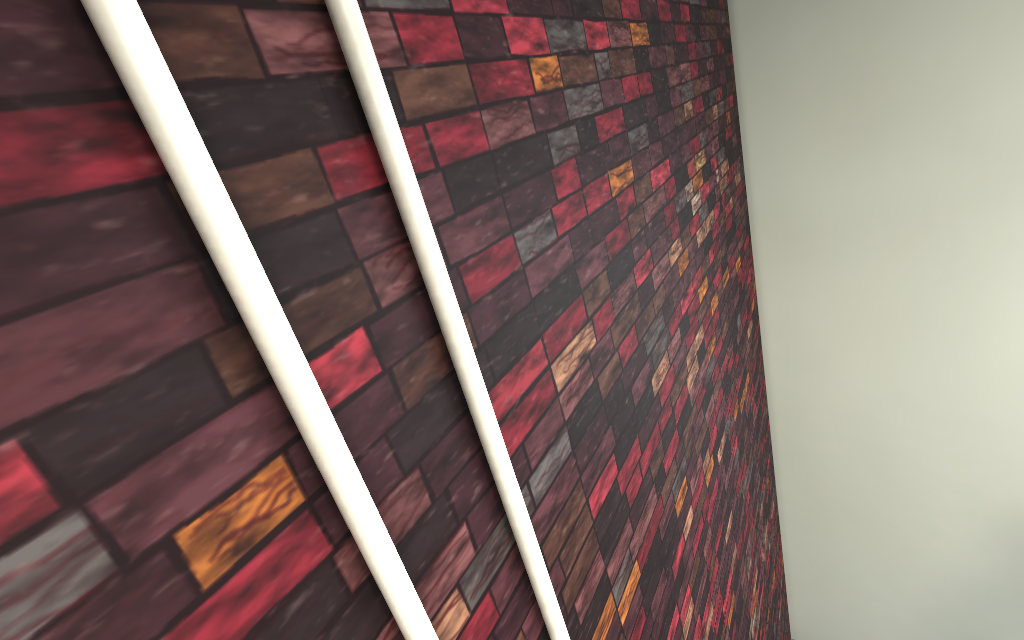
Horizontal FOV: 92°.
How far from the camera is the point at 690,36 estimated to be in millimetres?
903

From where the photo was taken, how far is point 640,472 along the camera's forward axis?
2.050 feet

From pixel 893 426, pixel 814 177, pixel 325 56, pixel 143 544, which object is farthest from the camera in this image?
pixel 893 426

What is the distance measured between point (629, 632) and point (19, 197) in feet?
2.143

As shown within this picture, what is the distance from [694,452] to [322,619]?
72.9 centimetres

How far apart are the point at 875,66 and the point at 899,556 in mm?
1532

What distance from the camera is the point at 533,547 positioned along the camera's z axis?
1.248 ft

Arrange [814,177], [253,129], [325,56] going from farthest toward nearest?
[814,177] → [325,56] → [253,129]

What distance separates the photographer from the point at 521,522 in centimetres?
37.0

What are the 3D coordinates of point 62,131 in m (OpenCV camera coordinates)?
(-0.152, -0.064, 0.168)

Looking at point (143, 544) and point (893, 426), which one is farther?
point (893, 426)

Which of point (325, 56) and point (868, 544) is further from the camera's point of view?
point (868, 544)

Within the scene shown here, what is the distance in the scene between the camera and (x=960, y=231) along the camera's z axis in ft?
3.945

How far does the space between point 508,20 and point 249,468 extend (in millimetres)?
374

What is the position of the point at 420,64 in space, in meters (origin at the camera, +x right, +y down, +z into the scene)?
(-0.058, -0.162, 0.314)

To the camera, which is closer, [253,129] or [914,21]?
[253,129]

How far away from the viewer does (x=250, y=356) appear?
21.9 cm

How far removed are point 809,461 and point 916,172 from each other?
95.2cm

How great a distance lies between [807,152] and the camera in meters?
1.284

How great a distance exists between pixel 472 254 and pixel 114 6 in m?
0.221

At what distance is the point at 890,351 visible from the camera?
4.575 feet

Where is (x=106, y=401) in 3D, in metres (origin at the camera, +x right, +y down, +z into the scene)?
(-0.144, 0.029, 0.176)

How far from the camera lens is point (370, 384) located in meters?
0.274
